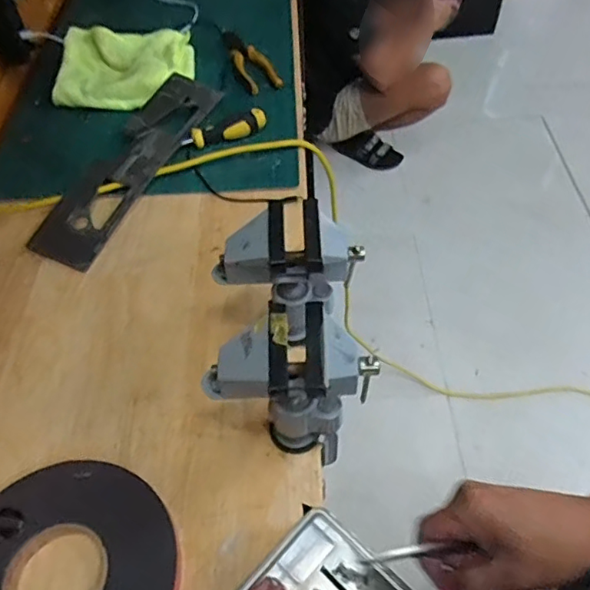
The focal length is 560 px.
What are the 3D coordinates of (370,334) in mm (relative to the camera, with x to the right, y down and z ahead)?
(215, 113, 1581)

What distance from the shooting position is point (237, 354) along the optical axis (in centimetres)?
43.6

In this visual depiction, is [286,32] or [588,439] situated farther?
[588,439]

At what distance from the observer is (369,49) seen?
1.700 meters

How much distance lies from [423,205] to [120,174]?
1.361 meters

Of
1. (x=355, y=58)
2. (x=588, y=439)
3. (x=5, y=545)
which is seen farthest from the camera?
(x=355, y=58)

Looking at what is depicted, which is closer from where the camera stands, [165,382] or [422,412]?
[165,382]

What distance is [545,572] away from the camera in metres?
0.333

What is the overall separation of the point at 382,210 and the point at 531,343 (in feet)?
2.072

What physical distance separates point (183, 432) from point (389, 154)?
5.875 feet

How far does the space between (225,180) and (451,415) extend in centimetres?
94.7

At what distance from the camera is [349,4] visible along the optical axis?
1612mm

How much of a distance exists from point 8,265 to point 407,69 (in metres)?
1.422

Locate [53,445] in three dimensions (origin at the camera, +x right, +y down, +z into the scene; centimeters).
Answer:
(-23.2, 14.4, 53.4)

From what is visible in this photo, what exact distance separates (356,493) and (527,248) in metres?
0.975

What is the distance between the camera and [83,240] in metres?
0.698

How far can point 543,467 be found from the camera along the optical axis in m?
1.364

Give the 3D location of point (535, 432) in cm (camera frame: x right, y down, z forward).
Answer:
(60.7, 34.9, 140.5)

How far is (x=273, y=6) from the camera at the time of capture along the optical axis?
1.102 m

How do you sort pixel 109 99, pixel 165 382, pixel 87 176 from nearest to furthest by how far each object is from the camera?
pixel 165 382
pixel 87 176
pixel 109 99

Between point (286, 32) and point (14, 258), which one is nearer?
point (14, 258)

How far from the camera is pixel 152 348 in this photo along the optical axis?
611 mm

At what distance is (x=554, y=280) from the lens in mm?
1738
